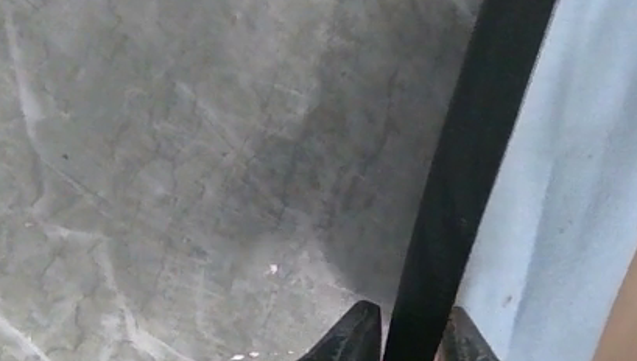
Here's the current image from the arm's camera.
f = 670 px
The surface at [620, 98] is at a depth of fifteen centimetres.
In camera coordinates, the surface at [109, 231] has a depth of seventeen centimetres.
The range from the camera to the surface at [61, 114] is sixteen centimetres.
